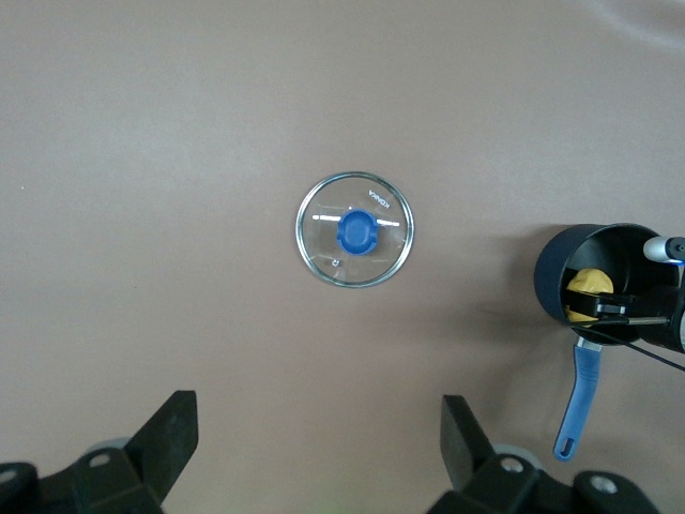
The lateral move that lines the hand up with the blue lid knob is 1.0 inches to the right.
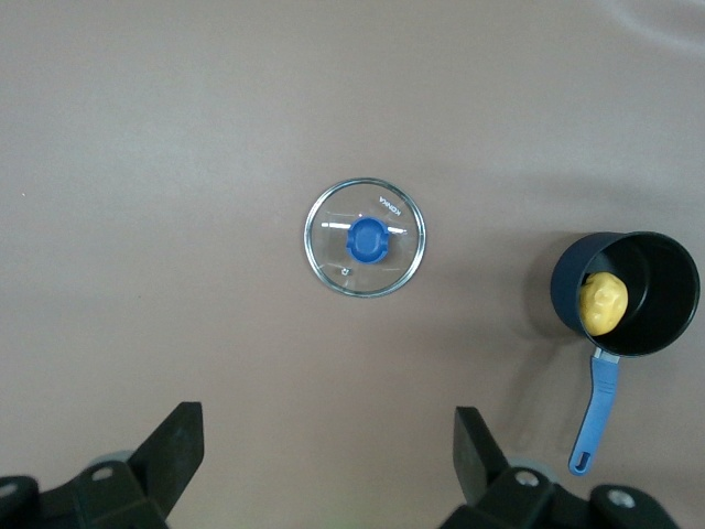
The lateral move that lines the hand up with the blue lid knob is 1.0 inches to the right.
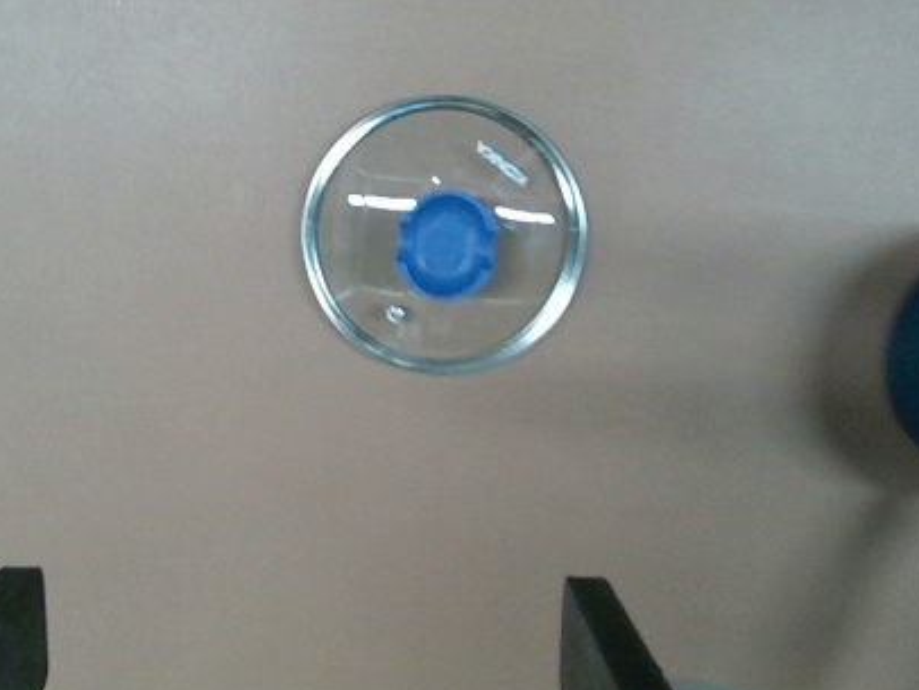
The lateral move that lines the hand up with the blue lid knob is 2.4 inches to the right.
